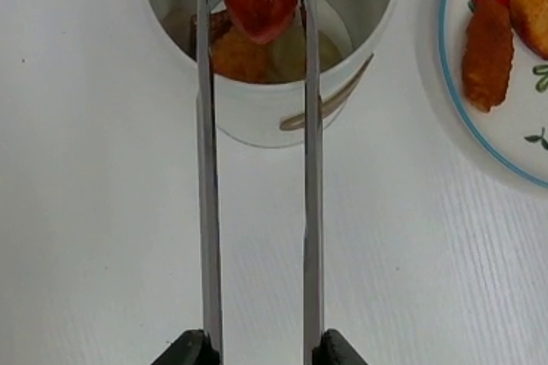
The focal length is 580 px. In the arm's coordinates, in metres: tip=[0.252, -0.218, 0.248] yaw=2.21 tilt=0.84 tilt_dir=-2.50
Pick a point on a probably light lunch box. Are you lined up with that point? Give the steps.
Probably light lunch box: at (265, 106)
Going straight down, the gripper lands at: (270, 290)
Gap right in the picture ≈ 0.000 m
Gap up in the picture ≈ 0.090 m
Picture right, in the arm's axes = (cos(yaw), sin(yaw)) = (cos(2.21), sin(2.21)) = (-0.597, 0.803)
Picture up, in the arm's axes = (-sin(yaw), cos(yaw)) = (-0.803, -0.597)
Move = gap right × picture right + gap up × picture up = 0.000 × (-0.597, 0.803) + 0.090 × (-0.803, -0.597) = (-0.072, -0.054) m
Goal = tip + move = (0.252, -0.218) + (-0.072, -0.054) = (0.180, -0.272) m
Distance to move = √((-0.072)² + (-0.054)²) = 0.090 m
Lined up (within 0.02 m)? 0.090 ≥ 0.02, so no
